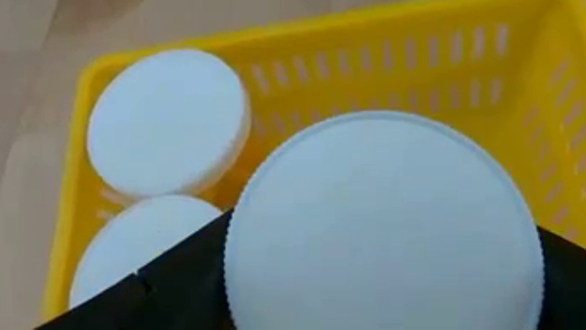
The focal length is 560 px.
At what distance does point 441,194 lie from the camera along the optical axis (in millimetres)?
83

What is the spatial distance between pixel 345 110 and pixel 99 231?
93mm

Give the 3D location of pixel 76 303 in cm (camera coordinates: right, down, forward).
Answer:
(-5.0, 3.2, 13.1)

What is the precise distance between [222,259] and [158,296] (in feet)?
0.05

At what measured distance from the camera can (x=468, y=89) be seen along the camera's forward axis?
18.7cm

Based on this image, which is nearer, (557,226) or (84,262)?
(84,262)

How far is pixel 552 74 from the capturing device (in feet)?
0.56

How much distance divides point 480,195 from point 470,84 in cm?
11.2

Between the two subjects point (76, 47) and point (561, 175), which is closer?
point (561, 175)

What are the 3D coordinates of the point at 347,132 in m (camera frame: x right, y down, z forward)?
(0.009, -0.005, 0.088)

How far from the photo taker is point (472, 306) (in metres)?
0.08

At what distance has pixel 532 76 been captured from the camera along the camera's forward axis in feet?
0.58

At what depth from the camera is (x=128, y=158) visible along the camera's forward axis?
0.486 feet

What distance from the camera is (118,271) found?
0.434 feet

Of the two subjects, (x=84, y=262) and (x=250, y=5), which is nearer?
(x=84, y=262)

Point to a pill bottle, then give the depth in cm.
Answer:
(383, 269), 8.0 cm

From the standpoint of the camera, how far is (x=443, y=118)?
0.652 feet

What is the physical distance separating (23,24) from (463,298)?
0.886ft
